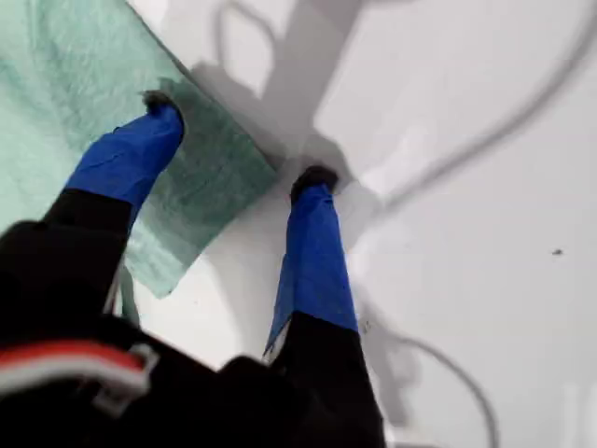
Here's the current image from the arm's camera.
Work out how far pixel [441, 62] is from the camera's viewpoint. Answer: about 0.136 metres
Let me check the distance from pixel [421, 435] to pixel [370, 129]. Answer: about 0.145 metres
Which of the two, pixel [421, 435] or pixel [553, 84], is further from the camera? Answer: pixel [421, 435]
